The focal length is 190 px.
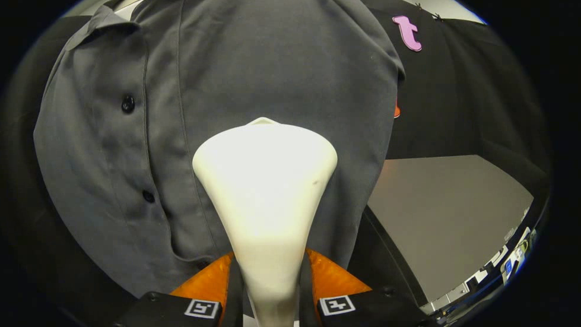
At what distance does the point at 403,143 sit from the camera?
1010 mm

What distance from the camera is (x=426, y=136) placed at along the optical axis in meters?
0.998

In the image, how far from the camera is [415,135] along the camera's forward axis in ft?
3.254

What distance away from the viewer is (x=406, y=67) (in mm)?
793

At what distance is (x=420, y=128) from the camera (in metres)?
0.973

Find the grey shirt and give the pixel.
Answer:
(241, 70)

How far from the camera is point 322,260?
10.9 centimetres

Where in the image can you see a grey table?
[448,212]

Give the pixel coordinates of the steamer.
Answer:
(265, 189)
